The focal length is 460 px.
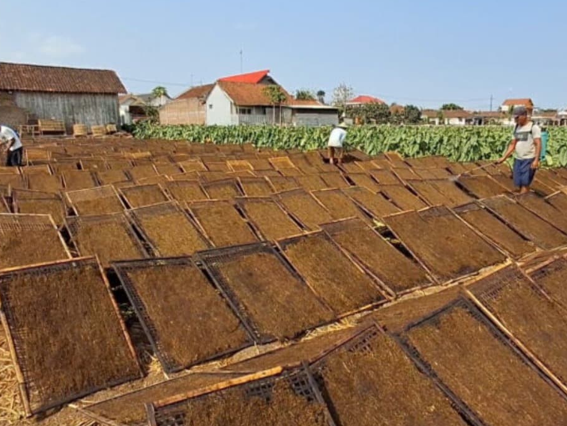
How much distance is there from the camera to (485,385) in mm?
2518

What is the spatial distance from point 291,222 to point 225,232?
91cm

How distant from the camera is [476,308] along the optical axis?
302cm

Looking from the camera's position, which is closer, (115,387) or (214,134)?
(115,387)

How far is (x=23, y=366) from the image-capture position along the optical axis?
9.04ft

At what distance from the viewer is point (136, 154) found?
521 inches

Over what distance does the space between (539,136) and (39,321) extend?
6879 millimetres

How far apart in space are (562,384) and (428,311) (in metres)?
0.88

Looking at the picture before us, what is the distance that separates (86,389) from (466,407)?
7.12ft

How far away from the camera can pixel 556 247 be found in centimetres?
553

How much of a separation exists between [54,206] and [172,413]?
5087mm

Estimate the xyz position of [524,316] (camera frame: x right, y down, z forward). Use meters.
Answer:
(1.67, 0.72, 3.11)

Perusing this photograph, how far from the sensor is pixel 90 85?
3608 centimetres

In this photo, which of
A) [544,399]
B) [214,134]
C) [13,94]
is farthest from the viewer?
[13,94]

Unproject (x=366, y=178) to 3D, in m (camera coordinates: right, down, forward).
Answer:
(1.51, -0.62, 8.27)

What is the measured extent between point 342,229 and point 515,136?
4064 millimetres

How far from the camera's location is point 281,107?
46833 mm

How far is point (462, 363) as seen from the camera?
263 centimetres

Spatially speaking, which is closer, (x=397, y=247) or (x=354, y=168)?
(x=397, y=247)

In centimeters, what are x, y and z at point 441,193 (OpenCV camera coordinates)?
(257, -31, 736)

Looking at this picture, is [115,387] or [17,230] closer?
[115,387]

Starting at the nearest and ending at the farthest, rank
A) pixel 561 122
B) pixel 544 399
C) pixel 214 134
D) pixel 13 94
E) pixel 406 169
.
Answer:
pixel 544 399 → pixel 406 169 → pixel 214 134 → pixel 13 94 → pixel 561 122

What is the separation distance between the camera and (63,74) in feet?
118
